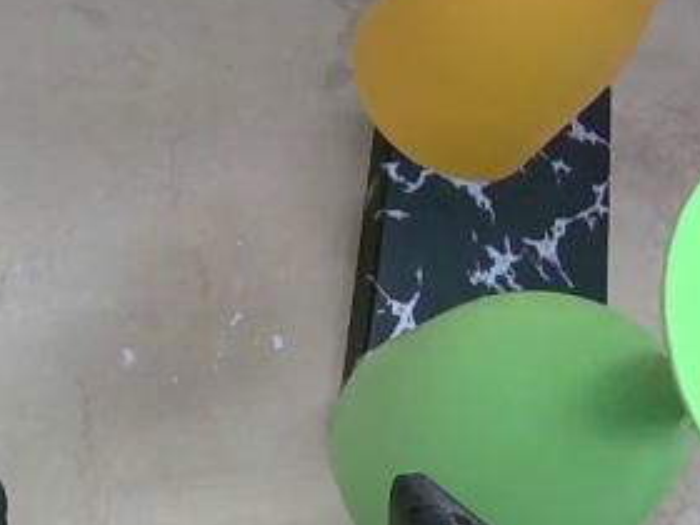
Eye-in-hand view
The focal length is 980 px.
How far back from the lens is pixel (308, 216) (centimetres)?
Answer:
46.9 centimetres.
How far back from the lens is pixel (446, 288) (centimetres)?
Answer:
47.1 centimetres.
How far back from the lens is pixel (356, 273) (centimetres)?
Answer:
46.6 centimetres.
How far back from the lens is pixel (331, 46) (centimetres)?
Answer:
51.2 centimetres.
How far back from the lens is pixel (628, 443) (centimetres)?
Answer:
22.3 centimetres.
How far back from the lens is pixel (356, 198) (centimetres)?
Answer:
48.7 centimetres.
